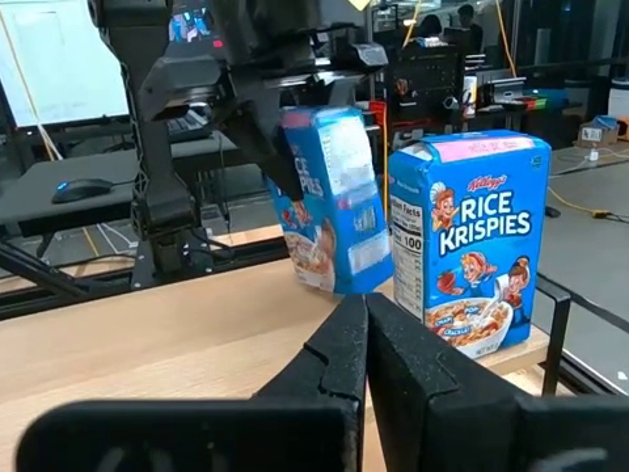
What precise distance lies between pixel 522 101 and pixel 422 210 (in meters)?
3.233

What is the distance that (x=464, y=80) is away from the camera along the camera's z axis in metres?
2.698

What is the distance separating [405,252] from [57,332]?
266mm

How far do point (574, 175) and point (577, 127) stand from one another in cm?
113.1

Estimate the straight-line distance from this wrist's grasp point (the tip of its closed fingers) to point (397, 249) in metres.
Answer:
0.130

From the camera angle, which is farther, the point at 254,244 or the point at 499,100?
the point at 499,100

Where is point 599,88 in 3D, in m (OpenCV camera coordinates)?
(3.155, -1.631, 4.571)

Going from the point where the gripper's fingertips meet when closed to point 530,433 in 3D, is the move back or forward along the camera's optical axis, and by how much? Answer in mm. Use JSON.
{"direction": "back", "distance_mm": 74}

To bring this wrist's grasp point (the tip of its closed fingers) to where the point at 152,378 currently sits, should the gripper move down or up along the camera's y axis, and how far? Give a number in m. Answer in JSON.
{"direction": "down", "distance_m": 0.069}

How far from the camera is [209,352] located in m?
0.283

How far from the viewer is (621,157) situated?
415.1 centimetres

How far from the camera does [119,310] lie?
342 millimetres

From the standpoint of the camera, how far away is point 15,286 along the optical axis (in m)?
0.733

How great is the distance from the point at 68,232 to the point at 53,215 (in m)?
0.070

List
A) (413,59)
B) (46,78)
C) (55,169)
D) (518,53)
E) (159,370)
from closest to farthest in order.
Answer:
(159,370) → (55,169) → (413,59) → (46,78) → (518,53)

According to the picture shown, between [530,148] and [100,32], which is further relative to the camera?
[100,32]

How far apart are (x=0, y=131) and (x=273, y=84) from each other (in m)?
3.586

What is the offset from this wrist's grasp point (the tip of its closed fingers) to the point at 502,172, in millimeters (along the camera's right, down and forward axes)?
(81, -51, 102)

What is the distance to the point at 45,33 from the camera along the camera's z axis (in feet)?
9.226

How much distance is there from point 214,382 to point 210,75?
0.181 m

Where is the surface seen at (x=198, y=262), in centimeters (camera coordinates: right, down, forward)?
(-18.5, 4.3, 68.8)

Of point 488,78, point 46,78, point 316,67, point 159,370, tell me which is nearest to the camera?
point 159,370

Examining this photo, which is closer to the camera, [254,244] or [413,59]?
[254,244]

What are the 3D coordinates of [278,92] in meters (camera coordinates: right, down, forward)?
(-0.024, -0.096, 0.285)

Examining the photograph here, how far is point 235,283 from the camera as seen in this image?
1.197 ft

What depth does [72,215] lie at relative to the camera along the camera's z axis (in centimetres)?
98.0

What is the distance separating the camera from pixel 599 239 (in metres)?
2.622
